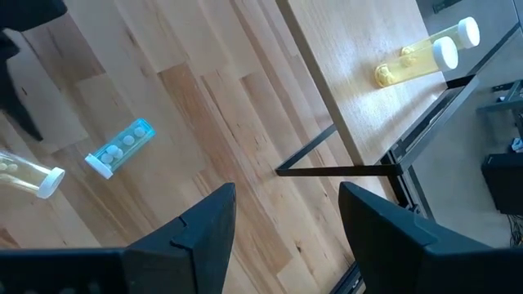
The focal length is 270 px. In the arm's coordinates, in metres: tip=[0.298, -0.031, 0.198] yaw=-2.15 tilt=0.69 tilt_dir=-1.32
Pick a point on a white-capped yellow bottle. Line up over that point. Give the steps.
White-capped yellow bottle: at (24, 175)
Going straight down, the gripper lands at: (183, 185)
Error right in the picture ≈ -0.135 m
Error up in the picture ≈ 0.009 m
Picture right, in the arm's axes = (cos(yaw), sin(yaw)) = (cos(-2.15), sin(-2.15)) = (-0.547, -0.837)
Picture up, in the arm's axes = (-sin(yaw), cos(yaw)) = (0.837, -0.547)
Move = error right * picture right + error up * picture up = -0.135 * (-0.547, -0.837) + 0.009 * (0.837, -0.547) = (0.081, 0.108) m
Target = tip + move = (0.298, -0.031) + (0.081, 0.108) = (0.379, 0.077) m
Distance to move = sqrt(0.081^2 + 0.108^2) = 0.135 m
Lined up to begin with (within 0.02 m)? 0.135 >= 0.02, so no
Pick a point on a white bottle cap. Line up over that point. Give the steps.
White bottle cap: at (444, 46)
Going straight down, the gripper lands at: (183, 185)
Error right in the picture ≈ 0.152 m
Error up in the picture ≈ 0.110 m
Picture right, in the arm's axes = (cos(yaw), sin(yaw)) = (cos(-2.15), sin(-2.15)) = (-0.547, -0.837)
Picture up, in the arm's axes = (-sin(yaw), cos(yaw)) = (0.837, -0.547)
Move = error right * picture right + error up * picture up = 0.152 * (-0.547, -0.837) + 0.110 * (0.837, -0.547) = (0.009, -0.187) m
Target = tip + move = (0.298, -0.031) + (0.009, -0.187) = (0.307, -0.218) m
Distance to move = sqrt(0.009^2 + (-0.187)^2) = 0.187 m
Lined up to begin with (within 0.02 m)? 0.187 >= 0.02, so no
